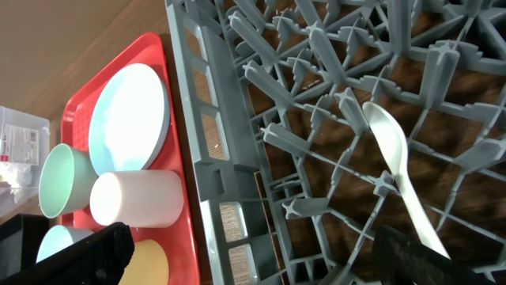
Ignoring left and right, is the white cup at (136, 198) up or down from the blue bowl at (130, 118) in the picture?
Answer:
Down
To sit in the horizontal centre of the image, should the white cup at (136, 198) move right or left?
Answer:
Right
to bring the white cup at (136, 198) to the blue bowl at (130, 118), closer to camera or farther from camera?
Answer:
Farther
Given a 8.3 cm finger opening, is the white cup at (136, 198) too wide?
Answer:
No
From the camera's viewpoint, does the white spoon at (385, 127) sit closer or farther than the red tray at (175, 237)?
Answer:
Closer
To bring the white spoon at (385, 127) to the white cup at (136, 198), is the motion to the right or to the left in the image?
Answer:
Left
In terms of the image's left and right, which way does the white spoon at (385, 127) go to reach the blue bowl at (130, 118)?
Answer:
Left
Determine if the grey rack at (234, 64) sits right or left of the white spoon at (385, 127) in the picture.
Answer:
Left
